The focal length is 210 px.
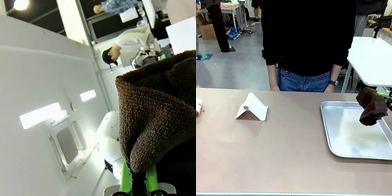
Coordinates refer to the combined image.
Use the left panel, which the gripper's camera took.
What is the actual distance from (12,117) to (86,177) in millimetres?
1764

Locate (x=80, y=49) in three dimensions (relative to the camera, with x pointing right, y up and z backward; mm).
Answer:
(-483, 1238, -5386)

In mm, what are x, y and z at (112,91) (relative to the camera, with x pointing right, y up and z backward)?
(401, 179, -5923)

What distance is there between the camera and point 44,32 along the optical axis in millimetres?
3829

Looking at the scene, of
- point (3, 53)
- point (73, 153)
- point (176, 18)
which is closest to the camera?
point (176, 18)

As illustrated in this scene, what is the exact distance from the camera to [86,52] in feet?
18.881

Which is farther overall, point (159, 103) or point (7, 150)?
point (7, 150)

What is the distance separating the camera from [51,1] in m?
5.527

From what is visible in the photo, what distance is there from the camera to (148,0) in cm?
169.9

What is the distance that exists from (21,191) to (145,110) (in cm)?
235.5

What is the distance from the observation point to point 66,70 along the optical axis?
429.2cm

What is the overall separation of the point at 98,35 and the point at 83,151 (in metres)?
3.338

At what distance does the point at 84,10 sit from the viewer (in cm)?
559.6

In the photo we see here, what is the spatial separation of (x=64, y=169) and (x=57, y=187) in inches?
15.73

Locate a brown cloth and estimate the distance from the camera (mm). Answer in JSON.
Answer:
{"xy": [177, 122], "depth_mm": 114}

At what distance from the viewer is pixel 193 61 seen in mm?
125

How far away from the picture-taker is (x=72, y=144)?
348.1cm

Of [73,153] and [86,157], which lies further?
[86,157]
